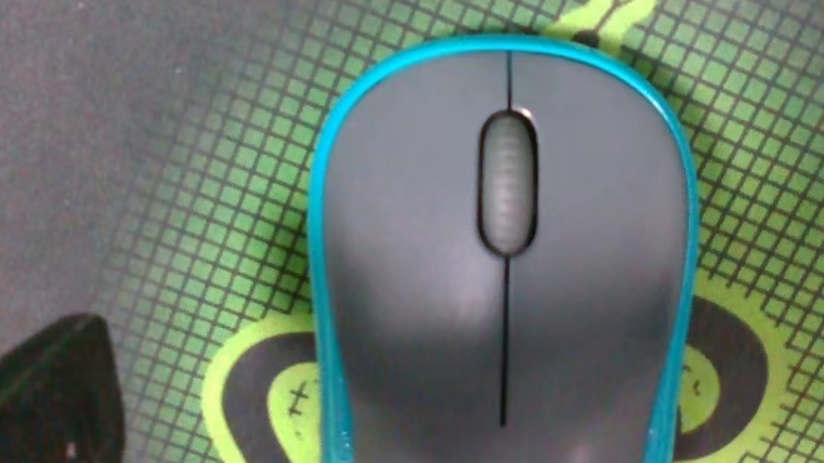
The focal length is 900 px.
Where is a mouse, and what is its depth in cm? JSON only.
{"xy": [505, 192], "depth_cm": 12.5}
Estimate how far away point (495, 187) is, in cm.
12.5
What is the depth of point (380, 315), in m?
0.128
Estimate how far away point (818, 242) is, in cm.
15.4
